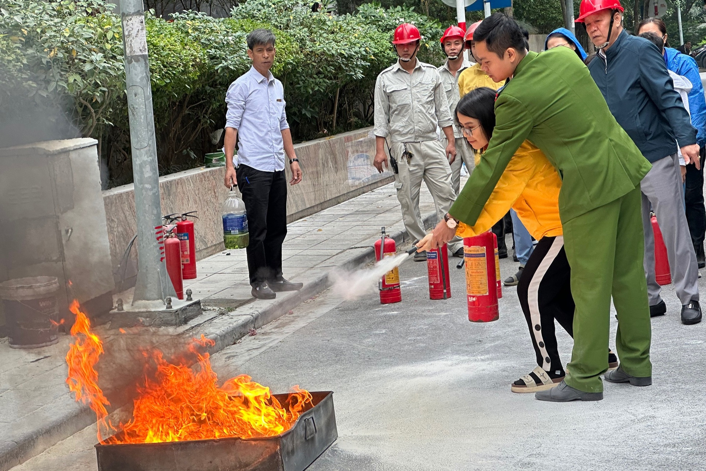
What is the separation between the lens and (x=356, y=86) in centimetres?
1514

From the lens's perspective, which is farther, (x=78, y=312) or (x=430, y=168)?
(x=430, y=168)

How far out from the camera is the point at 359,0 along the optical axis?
24.1 meters

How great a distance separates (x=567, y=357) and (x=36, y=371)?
11.3 feet

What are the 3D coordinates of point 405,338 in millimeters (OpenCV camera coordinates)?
(374, 737, 6223)

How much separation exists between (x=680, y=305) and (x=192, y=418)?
3927 mm

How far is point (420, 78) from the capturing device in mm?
8562

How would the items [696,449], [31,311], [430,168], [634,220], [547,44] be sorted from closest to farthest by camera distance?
1. [696,449]
2. [634,220]
3. [31,311]
4. [547,44]
5. [430,168]

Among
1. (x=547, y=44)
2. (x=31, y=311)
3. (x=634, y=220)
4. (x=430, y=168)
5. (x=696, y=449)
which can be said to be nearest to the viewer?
(x=696, y=449)

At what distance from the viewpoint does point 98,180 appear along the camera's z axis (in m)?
7.06

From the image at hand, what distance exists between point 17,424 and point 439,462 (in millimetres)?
2393

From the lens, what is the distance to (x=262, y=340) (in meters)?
6.64

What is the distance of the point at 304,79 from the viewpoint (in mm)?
12570

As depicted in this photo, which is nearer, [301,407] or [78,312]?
[301,407]

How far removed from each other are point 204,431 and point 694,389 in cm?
251

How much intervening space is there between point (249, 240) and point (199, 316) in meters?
0.88

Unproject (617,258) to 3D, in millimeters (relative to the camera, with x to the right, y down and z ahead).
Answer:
(1358, 117, 4469)

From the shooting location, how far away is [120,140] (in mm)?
9164

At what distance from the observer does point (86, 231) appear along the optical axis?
6.90 m

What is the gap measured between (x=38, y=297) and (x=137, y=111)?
1.56m

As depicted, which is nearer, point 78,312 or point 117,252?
point 78,312

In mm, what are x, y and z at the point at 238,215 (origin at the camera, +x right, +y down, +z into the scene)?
(-984, -173, 7453)

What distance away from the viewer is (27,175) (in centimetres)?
648
